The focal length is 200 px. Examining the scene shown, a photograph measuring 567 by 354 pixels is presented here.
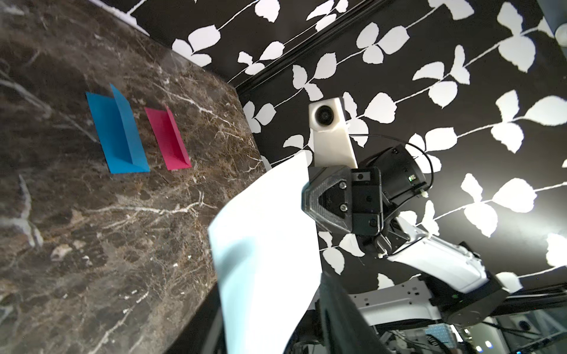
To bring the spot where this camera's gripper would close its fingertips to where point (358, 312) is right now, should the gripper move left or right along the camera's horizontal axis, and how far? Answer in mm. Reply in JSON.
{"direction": "right", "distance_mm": 29}

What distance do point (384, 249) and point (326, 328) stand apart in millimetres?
255

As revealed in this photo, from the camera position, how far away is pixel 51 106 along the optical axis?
0.243 m

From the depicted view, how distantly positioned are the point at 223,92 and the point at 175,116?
0.969ft

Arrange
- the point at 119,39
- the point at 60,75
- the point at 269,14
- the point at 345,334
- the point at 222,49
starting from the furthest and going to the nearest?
1. the point at 222,49
2. the point at 269,14
3. the point at 119,39
4. the point at 60,75
5. the point at 345,334

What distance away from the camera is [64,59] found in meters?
0.274

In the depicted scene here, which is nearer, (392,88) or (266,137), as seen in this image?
(392,88)

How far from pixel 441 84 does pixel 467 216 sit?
0.418 metres

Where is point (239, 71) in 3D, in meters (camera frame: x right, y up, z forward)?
(-0.150, 0.361, 0.765)

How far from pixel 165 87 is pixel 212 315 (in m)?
0.487

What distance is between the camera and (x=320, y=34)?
0.744 meters

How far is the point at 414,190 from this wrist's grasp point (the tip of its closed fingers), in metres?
0.239

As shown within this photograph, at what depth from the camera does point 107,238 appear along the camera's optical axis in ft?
0.805

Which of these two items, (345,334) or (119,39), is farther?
(119,39)

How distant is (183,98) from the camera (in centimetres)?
48.0

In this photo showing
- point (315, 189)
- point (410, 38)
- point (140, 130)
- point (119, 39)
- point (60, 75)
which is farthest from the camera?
point (410, 38)

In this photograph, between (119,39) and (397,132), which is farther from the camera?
(397,132)

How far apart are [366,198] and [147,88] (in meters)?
0.435

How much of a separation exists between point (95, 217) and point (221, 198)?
9.81 inches

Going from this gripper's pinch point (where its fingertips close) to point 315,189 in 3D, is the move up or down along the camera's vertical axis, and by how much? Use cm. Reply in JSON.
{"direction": "up", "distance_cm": 3.7}

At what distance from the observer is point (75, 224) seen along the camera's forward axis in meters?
0.223

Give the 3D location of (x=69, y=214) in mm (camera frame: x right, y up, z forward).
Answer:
(-233, -44, 221)

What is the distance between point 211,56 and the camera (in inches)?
24.84

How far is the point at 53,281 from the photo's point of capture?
19.3 cm

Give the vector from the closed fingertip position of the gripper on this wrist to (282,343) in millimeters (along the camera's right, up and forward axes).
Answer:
(2, -29, 3)

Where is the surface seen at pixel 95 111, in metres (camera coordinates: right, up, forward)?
(-0.263, 0.081, 0.286)

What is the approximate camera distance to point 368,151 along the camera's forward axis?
741 millimetres
